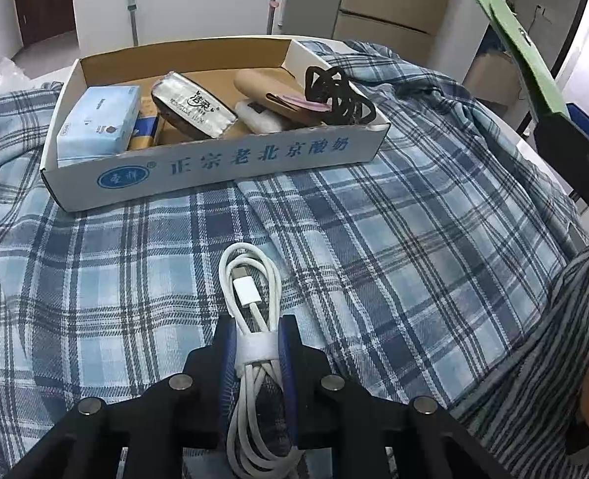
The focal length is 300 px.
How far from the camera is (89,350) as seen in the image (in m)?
0.117

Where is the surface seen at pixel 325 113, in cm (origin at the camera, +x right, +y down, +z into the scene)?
(2.5, -9.2, 21.0)

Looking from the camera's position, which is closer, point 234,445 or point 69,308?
point 234,445

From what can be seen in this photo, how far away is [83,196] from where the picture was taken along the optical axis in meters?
0.148

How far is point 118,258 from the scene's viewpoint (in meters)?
0.151

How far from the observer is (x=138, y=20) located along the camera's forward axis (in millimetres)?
910

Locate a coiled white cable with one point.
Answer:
(252, 303)

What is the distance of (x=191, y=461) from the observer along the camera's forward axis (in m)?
0.099

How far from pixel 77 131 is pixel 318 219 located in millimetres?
161

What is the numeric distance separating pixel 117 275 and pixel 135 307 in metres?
0.023

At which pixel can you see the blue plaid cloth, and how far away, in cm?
[61, 288], 13.0 cm

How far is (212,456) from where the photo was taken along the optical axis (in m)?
0.101

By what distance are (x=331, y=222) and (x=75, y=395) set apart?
178 millimetres

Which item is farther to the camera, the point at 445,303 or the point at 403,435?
the point at 445,303

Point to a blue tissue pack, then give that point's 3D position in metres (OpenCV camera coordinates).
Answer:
[98,123], at (-0.113, -0.071, 0.143)

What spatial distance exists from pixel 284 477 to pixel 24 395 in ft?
0.431

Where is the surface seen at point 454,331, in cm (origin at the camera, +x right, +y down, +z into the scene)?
(10.4, 5.7, 16.8)

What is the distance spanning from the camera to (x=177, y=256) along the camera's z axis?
0.518 feet

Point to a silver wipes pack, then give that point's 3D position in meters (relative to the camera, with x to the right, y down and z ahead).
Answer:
(192, 105), at (-0.054, -0.074, 0.149)

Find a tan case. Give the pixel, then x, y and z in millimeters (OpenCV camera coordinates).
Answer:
(274,88), at (-12, -108, 198)

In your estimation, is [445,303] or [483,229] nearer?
[445,303]

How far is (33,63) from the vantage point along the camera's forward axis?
1758 millimetres

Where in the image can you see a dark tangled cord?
(335, 93)
